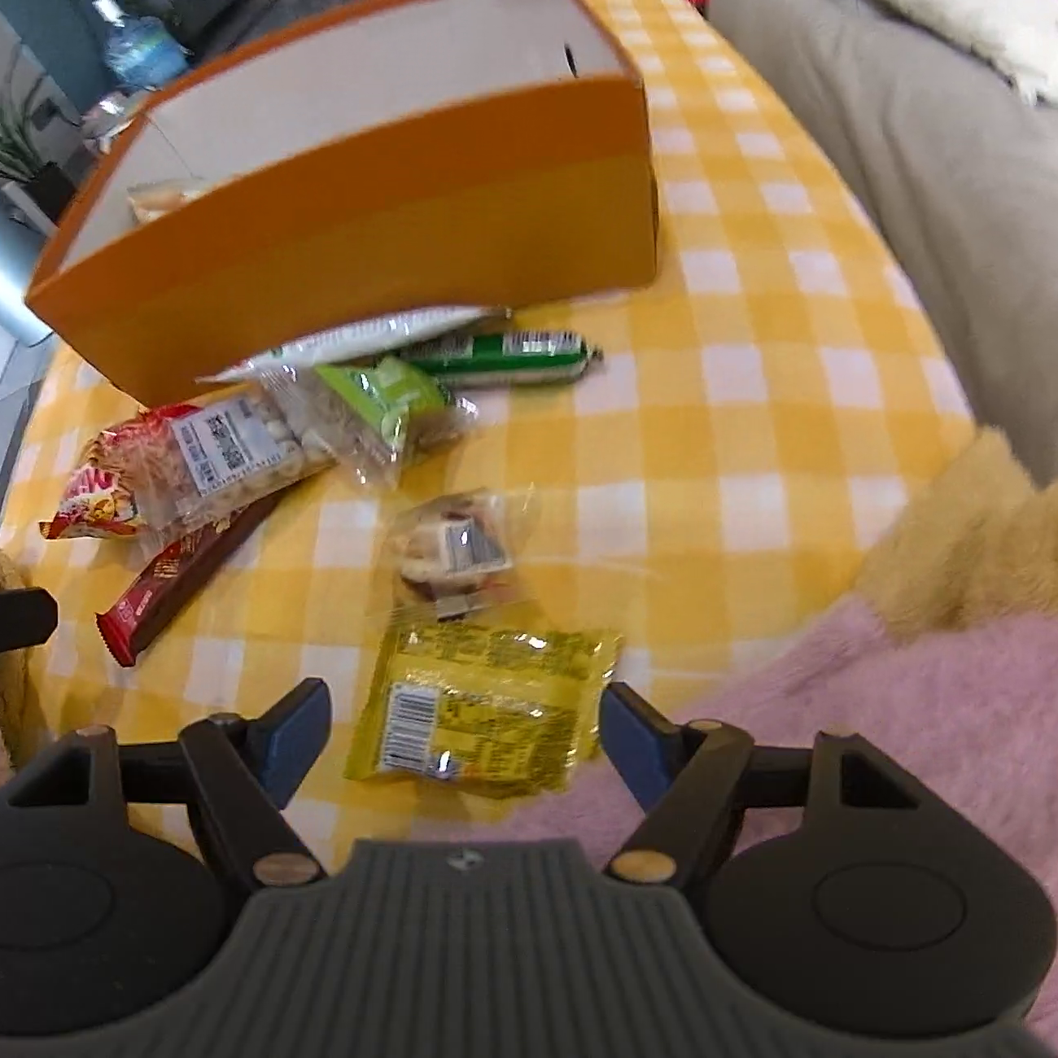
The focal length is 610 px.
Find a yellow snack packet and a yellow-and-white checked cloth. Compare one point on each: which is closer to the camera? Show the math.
Yellow snack packet: at (487, 710), depth ≈ 20.3 cm
Yellow-and-white checked cloth: at (771, 398), depth ≈ 22.5 cm
Comparison: 20.3 < 22.5
Answer: yellow snack packet
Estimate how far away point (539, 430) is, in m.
0.250
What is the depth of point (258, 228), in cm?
21.4
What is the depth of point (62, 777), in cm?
7.1
